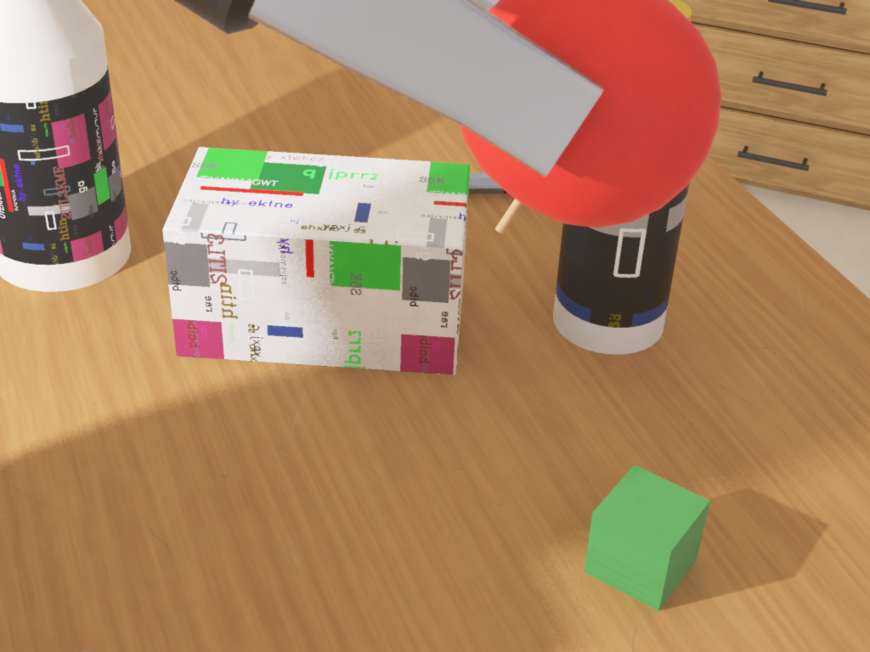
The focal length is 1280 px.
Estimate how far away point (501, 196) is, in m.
0.68
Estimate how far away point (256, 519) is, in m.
0.48
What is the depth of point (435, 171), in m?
0.57
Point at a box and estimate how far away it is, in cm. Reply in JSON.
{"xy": [319, 260], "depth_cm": 52.6}
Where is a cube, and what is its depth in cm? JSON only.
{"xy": [646, 536], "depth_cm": 44.2}
